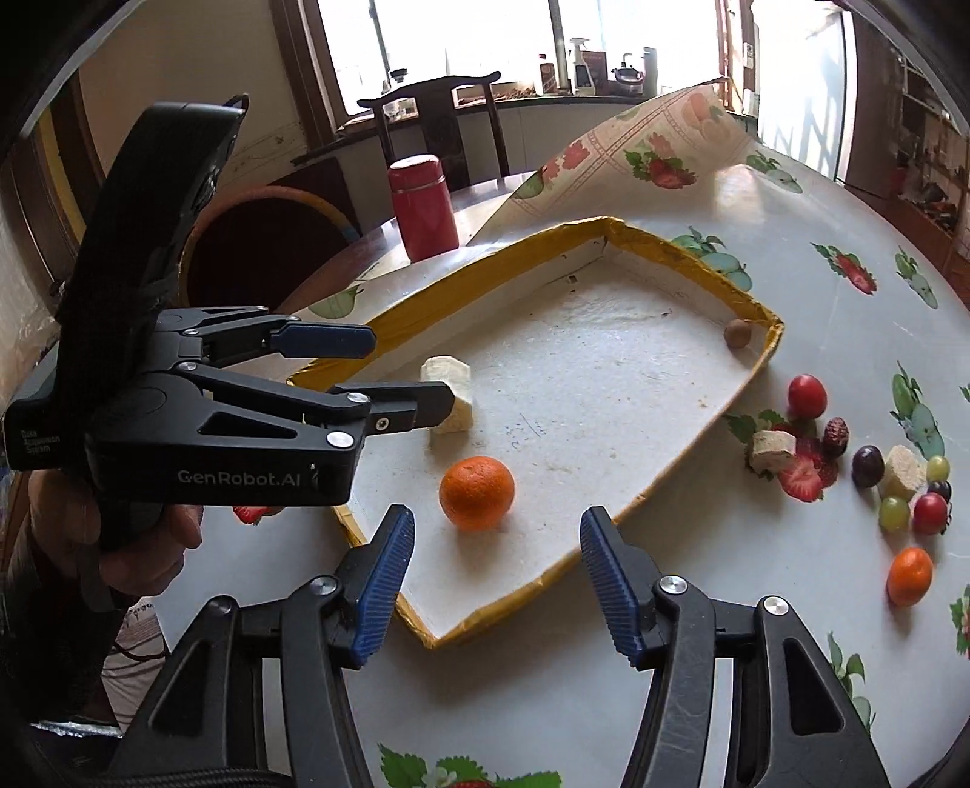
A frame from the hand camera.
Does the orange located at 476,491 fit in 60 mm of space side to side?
Yes.
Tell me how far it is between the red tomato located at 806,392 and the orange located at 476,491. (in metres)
0.220
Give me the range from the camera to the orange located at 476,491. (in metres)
0.162
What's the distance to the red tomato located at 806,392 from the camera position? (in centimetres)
18.3
